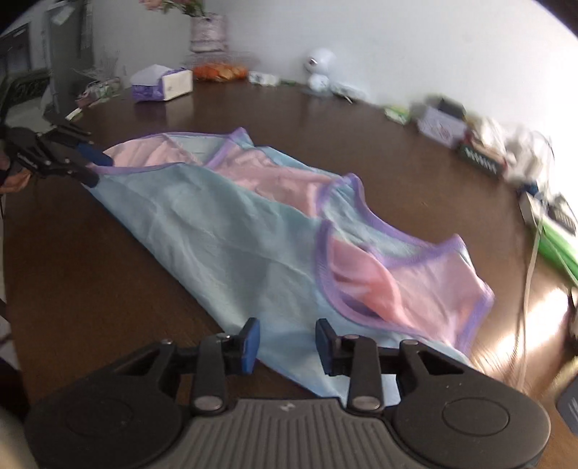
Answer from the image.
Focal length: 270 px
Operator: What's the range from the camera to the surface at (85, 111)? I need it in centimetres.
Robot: 54.2 cm
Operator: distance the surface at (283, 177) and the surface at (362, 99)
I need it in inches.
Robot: 19.9 in
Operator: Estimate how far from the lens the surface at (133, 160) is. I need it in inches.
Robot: 11.9 in
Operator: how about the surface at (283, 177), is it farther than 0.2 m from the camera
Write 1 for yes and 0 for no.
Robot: 1
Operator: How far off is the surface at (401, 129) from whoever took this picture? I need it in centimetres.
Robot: 48.2 cm
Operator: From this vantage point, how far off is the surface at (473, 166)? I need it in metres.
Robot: 0.419 m
